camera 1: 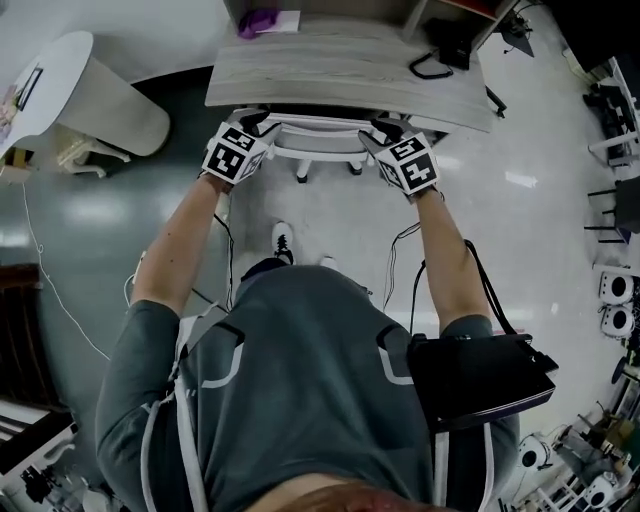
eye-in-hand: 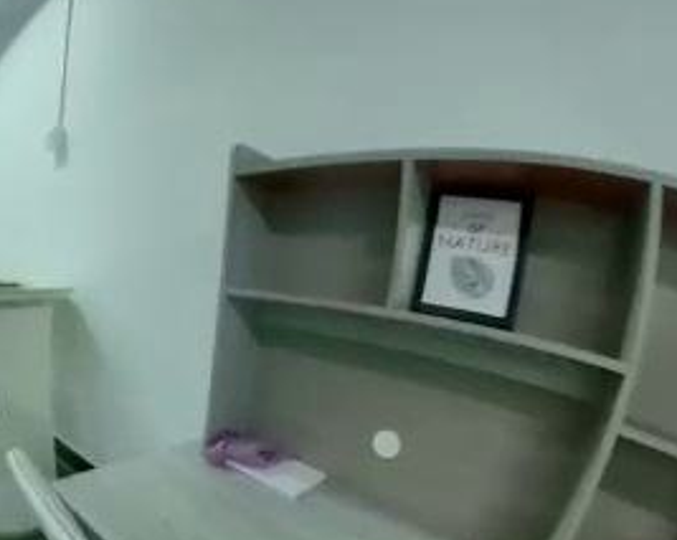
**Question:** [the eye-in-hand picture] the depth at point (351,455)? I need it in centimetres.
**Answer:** 71.3 cm.

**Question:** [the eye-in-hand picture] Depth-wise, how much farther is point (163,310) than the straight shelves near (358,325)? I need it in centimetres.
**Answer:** 24.3 cm.

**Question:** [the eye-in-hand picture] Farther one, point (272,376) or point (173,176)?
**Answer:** Point (173,176).

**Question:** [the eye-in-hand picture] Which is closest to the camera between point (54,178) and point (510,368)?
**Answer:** Point (510,368).

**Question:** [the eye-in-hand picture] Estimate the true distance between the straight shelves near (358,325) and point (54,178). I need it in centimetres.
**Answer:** 138.5 cm.

